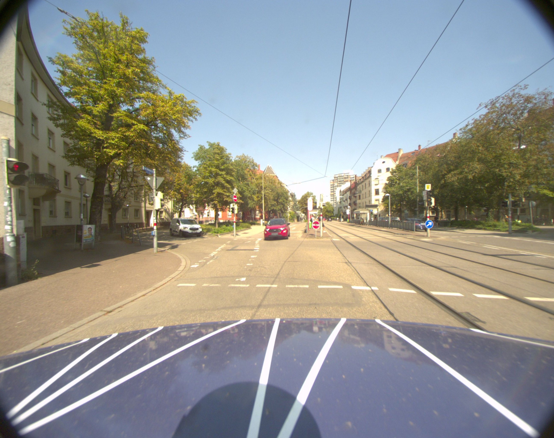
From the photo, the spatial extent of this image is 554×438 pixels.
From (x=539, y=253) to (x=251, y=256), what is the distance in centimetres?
1224

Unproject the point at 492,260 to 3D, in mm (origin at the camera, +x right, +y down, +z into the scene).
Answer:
(8044, 1474, 7294)

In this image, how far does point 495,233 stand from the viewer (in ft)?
58.3

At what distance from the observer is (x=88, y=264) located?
24.2 feet

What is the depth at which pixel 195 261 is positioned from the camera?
8540 mm

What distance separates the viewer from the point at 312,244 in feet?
38.2

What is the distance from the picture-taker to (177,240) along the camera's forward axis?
1607 cm

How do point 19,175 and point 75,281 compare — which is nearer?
point 19,175

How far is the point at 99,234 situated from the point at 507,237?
28.6 m

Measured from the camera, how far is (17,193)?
4285 mm

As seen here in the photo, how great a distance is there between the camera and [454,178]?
18685 millimetres

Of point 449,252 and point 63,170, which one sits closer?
point 449,252

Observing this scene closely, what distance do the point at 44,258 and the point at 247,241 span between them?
996cm

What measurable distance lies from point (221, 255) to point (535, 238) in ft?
68.0

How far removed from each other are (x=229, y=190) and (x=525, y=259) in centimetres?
2363

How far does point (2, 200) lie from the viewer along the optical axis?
13.9 feet

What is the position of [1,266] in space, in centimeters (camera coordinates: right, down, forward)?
(-598, 97, 420)

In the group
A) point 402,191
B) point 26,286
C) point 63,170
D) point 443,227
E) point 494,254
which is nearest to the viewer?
point 26,286

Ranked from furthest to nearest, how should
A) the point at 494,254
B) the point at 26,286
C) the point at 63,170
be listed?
the point at 63,170 > the point at 494,254 > the point at 26,286

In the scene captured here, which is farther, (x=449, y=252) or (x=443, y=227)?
(x=443, y=227)

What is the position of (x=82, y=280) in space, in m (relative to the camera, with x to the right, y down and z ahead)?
(-5.38, 1.64, 5.36)

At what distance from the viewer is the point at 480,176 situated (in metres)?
17.9

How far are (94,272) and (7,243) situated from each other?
2232mm
